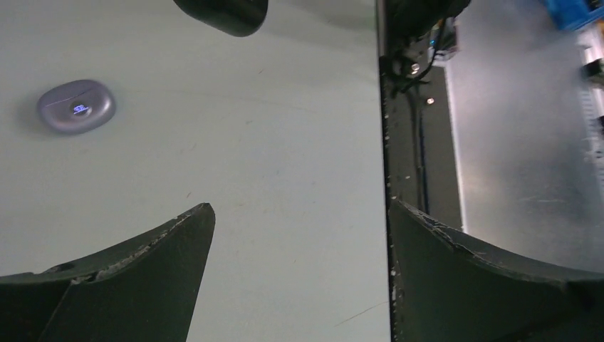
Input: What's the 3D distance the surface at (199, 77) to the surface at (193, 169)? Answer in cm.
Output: 11.2
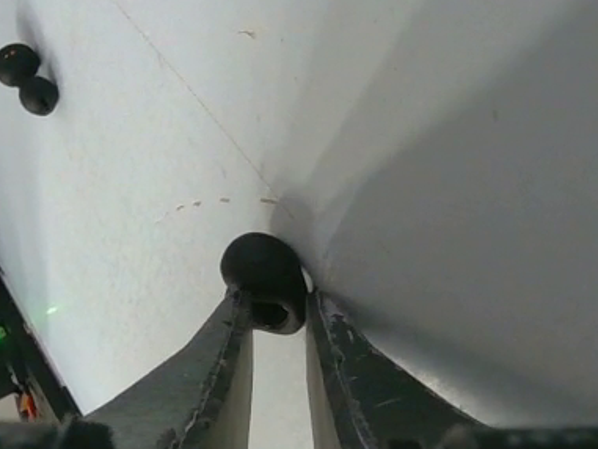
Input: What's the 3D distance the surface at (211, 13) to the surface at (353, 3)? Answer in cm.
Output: 4.4
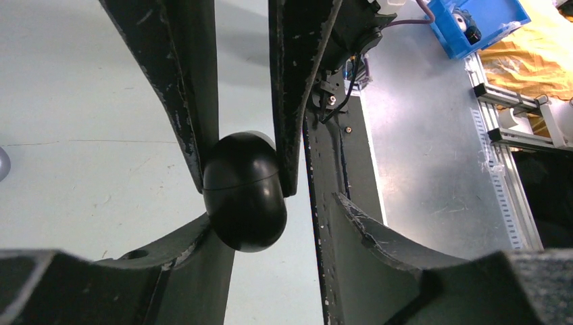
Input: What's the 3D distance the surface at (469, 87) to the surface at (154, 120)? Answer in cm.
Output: 72.3
